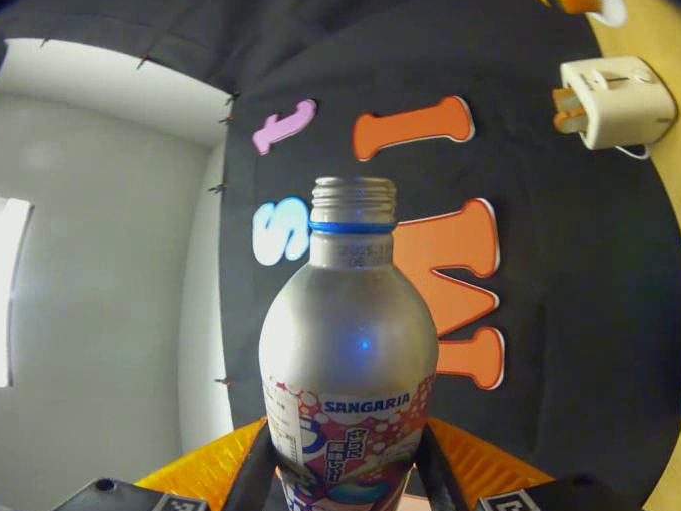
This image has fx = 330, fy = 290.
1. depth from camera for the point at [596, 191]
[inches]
The camera is 16.3 in from the point at [596, 191].
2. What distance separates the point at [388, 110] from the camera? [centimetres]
Roughly 66.5 cm.
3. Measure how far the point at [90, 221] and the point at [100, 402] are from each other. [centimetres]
approx 100.4 cm
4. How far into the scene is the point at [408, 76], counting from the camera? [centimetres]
The point at [408, 76] sits about 60.9 cm away.
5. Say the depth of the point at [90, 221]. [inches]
Roughly 47.9 in from the viewpoint.
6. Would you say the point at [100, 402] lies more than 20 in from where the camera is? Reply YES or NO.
YES
